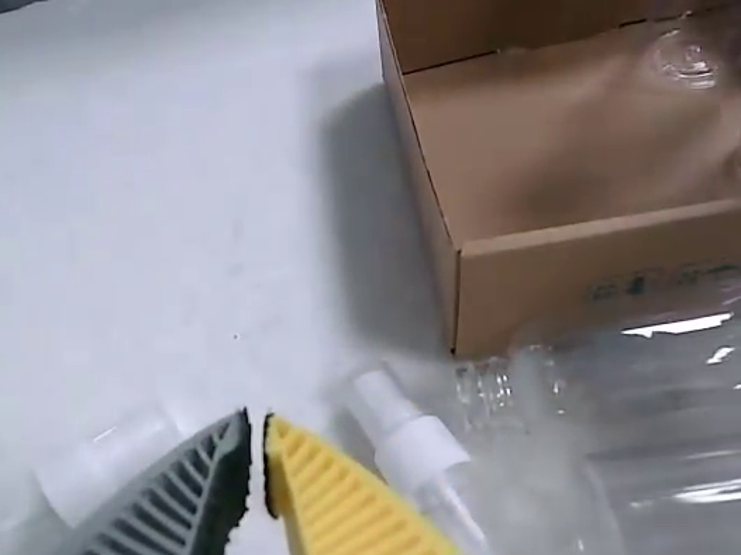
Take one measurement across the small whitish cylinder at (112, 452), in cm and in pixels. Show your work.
Real span: about 4.2 cm
Opposite edges: (49, 502), (164, 411)
Span in pixels = sqrt((164 - 49)^2 + (502 - 411)^2) = 147 px
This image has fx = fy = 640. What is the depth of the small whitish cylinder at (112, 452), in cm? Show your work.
Depth = focal length * real span / span in pixels = 640 * 4.2 / 147 = 18.3 cm
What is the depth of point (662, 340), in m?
0.177
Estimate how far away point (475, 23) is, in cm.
24.7
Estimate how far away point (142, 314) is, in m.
0.228
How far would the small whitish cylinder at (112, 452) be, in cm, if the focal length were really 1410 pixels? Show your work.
Depth = focal length * real span / span in pixels = 1410 * 4.2 / 147 = 40.3 cm
